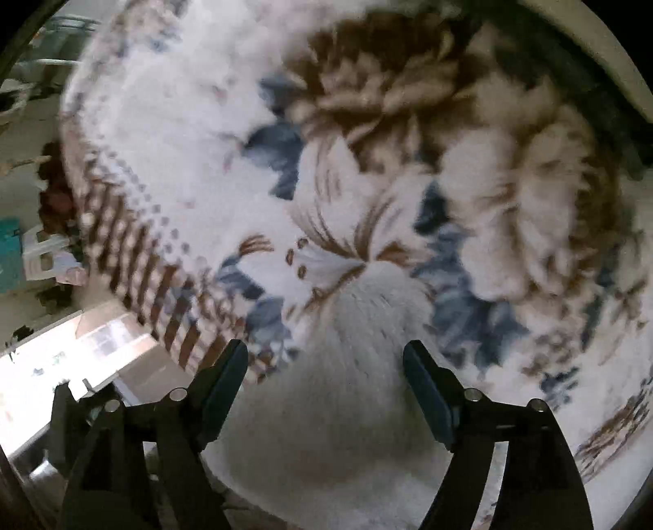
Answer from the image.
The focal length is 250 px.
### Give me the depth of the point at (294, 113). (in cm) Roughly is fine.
Around 10 cm

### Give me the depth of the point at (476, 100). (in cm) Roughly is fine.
Around 7 cm

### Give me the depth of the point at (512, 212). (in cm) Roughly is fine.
Around 8 cm

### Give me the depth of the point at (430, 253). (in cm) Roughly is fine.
Around 10 cm

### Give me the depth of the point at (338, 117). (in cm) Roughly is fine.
Around 9 cm

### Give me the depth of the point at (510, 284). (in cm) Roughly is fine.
Around 9 cm

